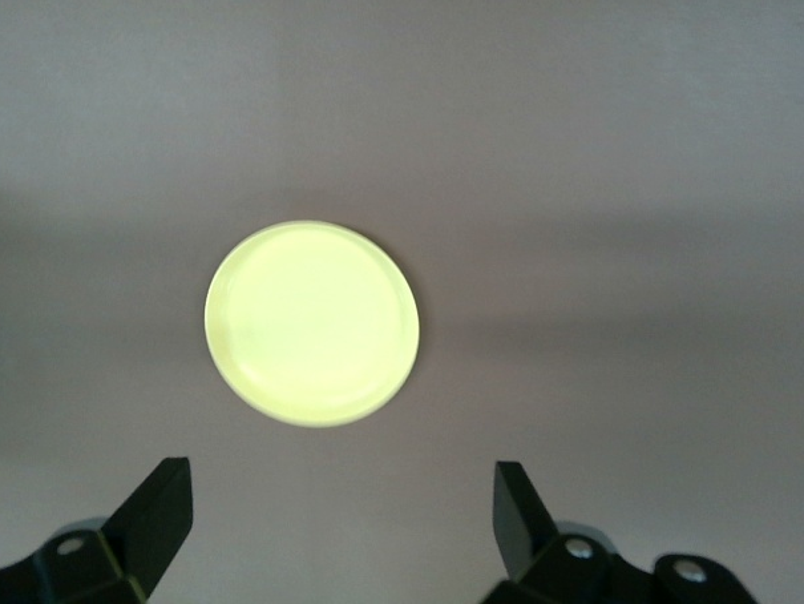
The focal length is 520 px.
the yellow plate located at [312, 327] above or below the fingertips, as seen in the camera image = Above.
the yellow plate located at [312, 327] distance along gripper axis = 29.0 centimeters.
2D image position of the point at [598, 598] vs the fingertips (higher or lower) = Lower.
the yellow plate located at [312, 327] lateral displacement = 4.7 centimeters left.
